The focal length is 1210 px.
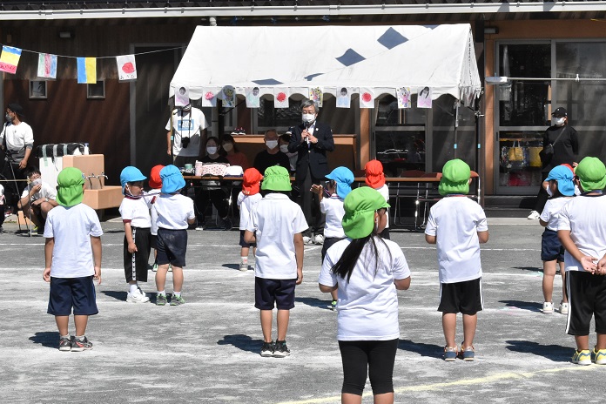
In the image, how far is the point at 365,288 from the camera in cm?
728

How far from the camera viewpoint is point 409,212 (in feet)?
72.8

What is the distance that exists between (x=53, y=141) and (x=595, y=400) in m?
17.7

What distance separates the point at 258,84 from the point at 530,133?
575 cm

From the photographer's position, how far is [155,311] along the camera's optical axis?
12.5m

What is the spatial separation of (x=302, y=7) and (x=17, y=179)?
598 centimetres

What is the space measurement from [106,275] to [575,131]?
28.8 feet

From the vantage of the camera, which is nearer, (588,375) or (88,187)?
(588,375)

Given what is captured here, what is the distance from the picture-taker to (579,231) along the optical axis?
9.72m

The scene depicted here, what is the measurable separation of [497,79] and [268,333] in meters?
12.3

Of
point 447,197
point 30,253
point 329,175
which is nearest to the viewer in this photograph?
point 447,197

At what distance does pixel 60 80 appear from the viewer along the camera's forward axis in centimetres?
2450

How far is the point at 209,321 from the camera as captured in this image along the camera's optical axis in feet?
38.7

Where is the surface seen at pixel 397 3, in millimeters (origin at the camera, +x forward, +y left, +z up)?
(21927, -1712, 3605)

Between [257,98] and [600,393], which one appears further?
[257,98]

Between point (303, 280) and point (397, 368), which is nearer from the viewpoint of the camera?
point (397, 368)

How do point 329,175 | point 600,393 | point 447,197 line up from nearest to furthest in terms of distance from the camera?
1. point 600,393
2. point 447,197
3. point 329,175

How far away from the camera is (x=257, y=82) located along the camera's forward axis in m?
20.1

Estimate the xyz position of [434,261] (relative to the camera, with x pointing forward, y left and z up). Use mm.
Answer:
(16300, -1783, -806)

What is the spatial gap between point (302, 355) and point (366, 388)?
1296 mm

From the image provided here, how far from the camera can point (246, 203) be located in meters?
14.2

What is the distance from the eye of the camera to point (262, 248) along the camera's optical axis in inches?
401

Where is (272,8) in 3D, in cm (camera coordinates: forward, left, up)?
(2199, 56, 352)
